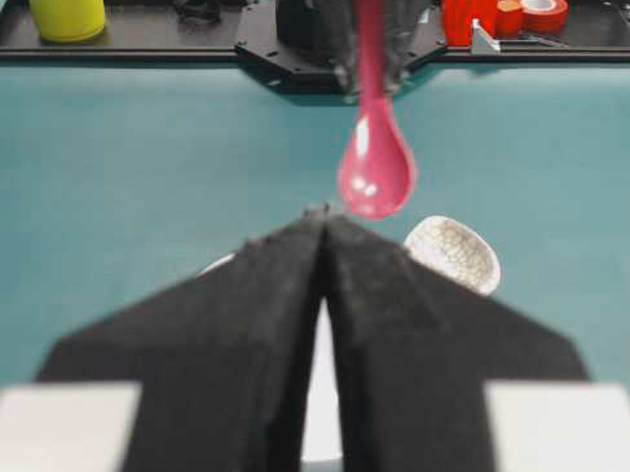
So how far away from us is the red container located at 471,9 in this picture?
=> 30.7 inches
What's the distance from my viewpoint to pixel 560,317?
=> 20.5 inches
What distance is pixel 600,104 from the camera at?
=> 28.1 inches
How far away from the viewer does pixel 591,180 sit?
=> 24.7 inches
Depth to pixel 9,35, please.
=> 31.9 inches
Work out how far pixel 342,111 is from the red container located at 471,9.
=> 7.1 inches
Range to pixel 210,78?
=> 29.8 inches
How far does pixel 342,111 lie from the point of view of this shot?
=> 27.9 inches
